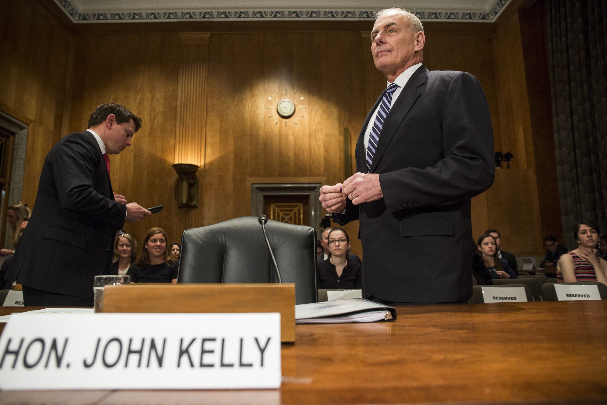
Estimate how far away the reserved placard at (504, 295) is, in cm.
262.7
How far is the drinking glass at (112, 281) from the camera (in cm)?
73.2
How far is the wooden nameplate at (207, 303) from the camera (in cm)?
53.0
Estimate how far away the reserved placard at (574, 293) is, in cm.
259.0
